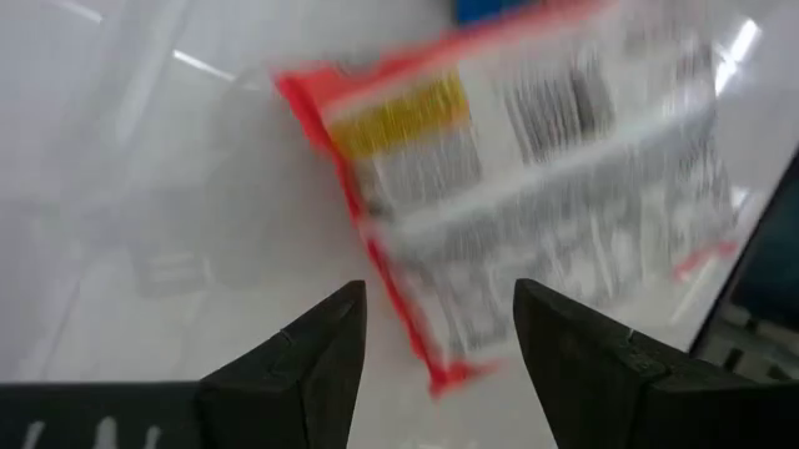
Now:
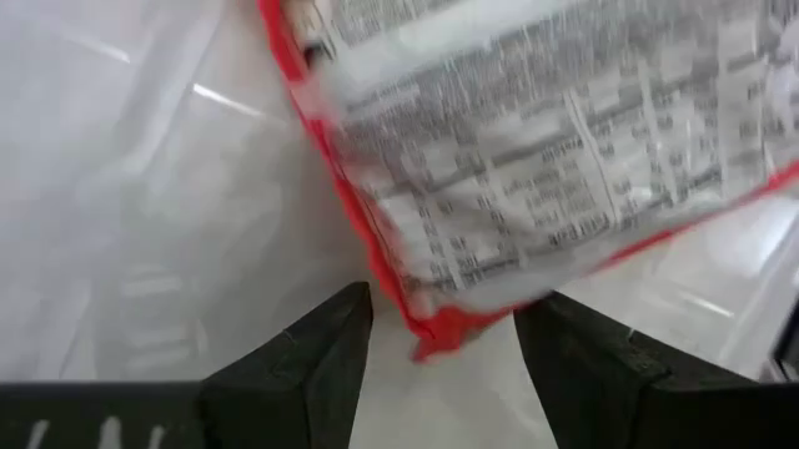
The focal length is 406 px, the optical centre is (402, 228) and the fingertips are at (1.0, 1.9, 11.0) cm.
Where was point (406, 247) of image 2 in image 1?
[432, 326]
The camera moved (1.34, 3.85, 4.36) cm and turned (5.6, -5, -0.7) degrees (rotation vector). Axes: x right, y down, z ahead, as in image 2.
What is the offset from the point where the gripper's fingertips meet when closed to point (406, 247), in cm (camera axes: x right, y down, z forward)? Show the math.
Match in image 1: (432, 326)
Lens distortion: small
With the camera's turn undone = (432, 326) rotated by (-5.6, 5, 0.7) degrees = (468, 371)
Shift in y = 371 - 247 = 124 px
Pixels from centre = 371 - 228 = 143 px
Depth = (focal length * move down - pixels from centre * move ahead) / shift = (406 * 3.85 - 143 * 4.36) / 124 = (1563.1 - 623.48) / 124 = 939.62 / 124 = 7.6 cm
Right of the camera = (x - centre x) * depth / focal length = (406 - 402) * 7.6 / 406 = 0.1 cm
Down from the camera = (y - centre y) * depth / focal length = (247 - 228) * 7.6 / 406 = 0.4 cm
From the fingertips = (right, down, depth) - fingertips = (0.1, 0.4, 7.6) - (1.0, 1.9, 11.0) = (-0.9, -1.5, -3.4) cm
Would the fingertips close on that exact spot? no
